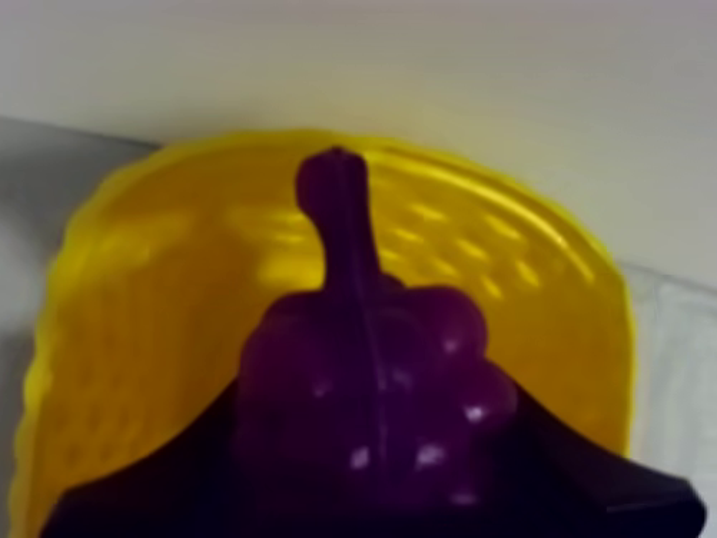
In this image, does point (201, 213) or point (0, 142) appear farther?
point (0, 142)

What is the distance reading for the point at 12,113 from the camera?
26.6cm

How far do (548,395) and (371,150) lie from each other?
113 mm

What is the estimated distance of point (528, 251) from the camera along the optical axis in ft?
0.660

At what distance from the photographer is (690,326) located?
1.003ft

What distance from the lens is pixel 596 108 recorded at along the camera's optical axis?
7.69 inches

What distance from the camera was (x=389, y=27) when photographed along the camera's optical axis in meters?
0.182

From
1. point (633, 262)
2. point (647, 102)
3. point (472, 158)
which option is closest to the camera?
point (647, 102)

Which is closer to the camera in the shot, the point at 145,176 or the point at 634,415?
the point at 145,176

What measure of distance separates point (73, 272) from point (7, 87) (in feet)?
0.568

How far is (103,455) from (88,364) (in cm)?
3.8

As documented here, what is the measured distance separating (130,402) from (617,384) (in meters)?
0.177

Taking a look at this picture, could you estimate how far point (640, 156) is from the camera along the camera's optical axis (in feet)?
0.708

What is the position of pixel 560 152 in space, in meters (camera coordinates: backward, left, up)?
(-0.229, -0.089, 0.051)

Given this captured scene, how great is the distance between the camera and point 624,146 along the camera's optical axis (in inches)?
8.34

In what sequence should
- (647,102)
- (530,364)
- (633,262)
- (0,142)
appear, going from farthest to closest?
(633,262), (0,142), (530,364), (647,102)

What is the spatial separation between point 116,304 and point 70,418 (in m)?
0.044

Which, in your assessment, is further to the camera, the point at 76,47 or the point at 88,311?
the point at 76,47

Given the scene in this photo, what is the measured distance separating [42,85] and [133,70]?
65 mm

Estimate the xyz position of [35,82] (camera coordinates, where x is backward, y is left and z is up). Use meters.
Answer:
(-0.238, 0.166, 0.097)

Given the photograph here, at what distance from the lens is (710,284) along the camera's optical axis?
0.308m

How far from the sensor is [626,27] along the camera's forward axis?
0.514ft

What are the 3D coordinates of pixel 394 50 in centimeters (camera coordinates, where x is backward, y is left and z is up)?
(-19.3, -1.3, 8.0)
